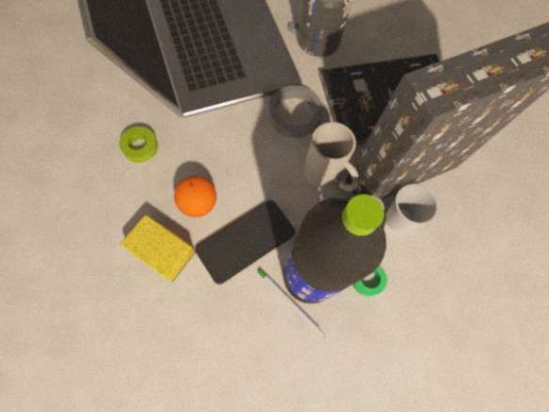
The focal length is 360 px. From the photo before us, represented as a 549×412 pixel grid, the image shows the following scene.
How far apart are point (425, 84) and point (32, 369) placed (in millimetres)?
637

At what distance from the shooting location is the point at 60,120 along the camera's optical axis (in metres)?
0.66

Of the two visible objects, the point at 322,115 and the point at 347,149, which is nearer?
the point at 347,149

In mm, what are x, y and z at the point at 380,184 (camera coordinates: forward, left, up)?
(529, -154, 31)

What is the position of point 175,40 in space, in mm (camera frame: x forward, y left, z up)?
(716, 195, 326)

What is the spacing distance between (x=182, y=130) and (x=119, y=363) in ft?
1.30

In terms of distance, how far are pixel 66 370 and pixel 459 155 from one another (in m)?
0.68

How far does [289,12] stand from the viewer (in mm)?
772

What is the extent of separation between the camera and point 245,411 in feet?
1.67

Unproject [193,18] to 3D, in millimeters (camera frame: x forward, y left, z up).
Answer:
(738, 165, 380)

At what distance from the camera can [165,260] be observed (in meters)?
0.54

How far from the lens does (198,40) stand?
72.0 cm

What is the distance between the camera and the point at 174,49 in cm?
70.9

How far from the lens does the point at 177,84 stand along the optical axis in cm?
68.1

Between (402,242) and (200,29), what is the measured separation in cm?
56.1

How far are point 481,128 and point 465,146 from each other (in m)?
0.06

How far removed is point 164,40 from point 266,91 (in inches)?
9.11

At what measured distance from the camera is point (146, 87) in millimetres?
567

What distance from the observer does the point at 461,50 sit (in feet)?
2.49
